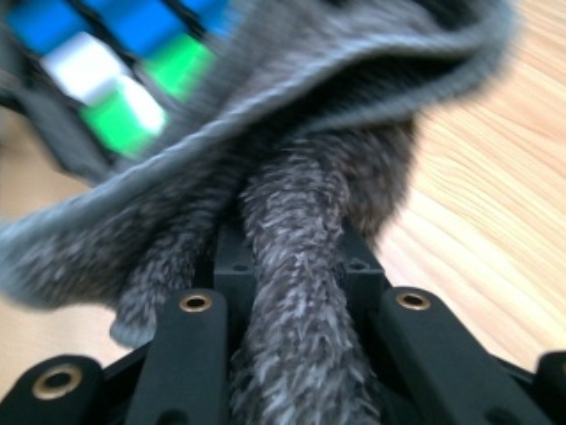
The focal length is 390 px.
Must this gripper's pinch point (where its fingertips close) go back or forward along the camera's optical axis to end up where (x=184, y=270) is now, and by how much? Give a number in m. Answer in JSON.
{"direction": "back", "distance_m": 0.024}

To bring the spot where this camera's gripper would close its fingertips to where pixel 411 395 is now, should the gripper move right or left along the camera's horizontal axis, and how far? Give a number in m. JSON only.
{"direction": "right", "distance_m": 0.020}

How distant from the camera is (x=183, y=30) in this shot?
10.1 centimetres

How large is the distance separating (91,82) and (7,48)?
0.02 meters

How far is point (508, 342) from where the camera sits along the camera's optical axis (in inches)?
7.09

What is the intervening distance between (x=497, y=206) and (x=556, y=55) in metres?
0.19

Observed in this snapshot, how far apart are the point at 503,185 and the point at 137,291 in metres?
0.23

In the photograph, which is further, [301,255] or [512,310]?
[512,310]

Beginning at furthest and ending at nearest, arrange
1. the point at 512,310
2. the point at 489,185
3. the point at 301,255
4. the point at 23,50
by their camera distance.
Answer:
the point at 489,185 > the point at 512,310 > the point at 23,50 > the point at 301,255

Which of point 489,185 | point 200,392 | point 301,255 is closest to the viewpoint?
point 200,392

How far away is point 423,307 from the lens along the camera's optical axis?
7.1 centimetres

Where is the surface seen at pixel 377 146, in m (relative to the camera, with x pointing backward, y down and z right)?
(-0.096, -0.016, 0.023)

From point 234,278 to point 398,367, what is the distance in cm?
3.2

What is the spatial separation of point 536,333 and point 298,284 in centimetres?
16.4

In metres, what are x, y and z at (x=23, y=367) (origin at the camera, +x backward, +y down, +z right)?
(-0.167, 0.072, -0.120)

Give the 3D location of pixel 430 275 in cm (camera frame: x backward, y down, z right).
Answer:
(-20.1, 3.2, 7.4)

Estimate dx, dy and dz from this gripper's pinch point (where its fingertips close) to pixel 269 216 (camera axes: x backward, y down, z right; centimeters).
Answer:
(3.0, -0.6, -0.2)

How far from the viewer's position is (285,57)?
0.286 feet

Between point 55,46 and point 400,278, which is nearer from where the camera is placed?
point 55,46

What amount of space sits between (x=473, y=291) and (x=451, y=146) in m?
0.11

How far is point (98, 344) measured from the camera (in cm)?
17.5

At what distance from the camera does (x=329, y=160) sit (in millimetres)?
91

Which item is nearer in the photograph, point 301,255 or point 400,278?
point 301,255

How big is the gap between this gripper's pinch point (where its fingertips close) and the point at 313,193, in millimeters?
30

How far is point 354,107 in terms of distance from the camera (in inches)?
3.62

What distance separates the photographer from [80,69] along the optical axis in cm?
10.7

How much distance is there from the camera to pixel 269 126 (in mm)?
92
